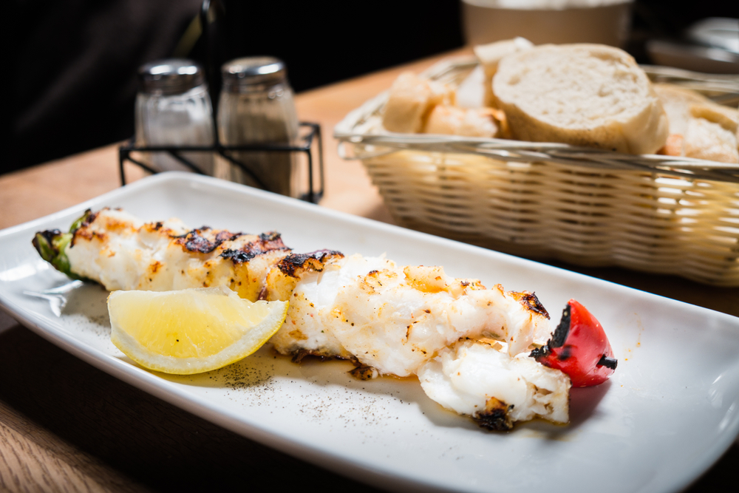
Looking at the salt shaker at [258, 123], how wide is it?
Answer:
about 1.7 inches
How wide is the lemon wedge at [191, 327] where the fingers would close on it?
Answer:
about 1.2 inches
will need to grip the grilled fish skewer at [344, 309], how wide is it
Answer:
about 1.4 inches
